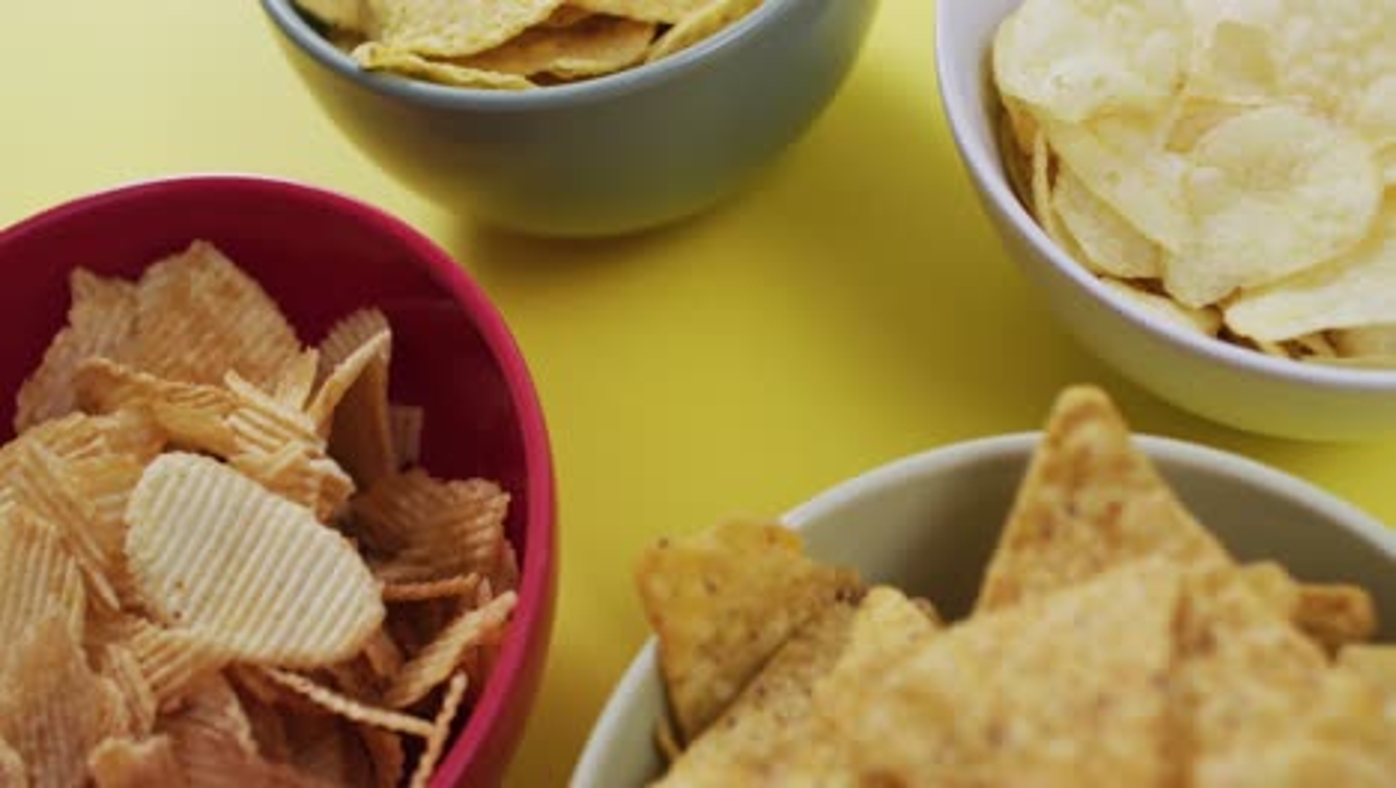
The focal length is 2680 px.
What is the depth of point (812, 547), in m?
0.461
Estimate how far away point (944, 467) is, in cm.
46.3
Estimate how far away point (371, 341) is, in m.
0.516
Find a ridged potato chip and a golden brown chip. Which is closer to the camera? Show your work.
Ridged potato chip: pixel (246, 565), depth ~ 48.0 cm
Golden brown chip: pixel (1090, 508), depth ~ 42.3 cm
Compare the depths: 42.3 < 48.0
Closer: golden brown chip
